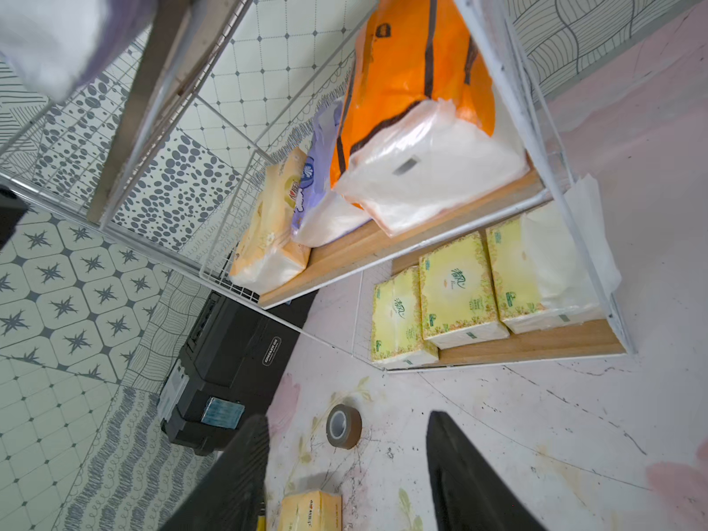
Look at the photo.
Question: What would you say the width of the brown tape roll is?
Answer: 61 millimetres

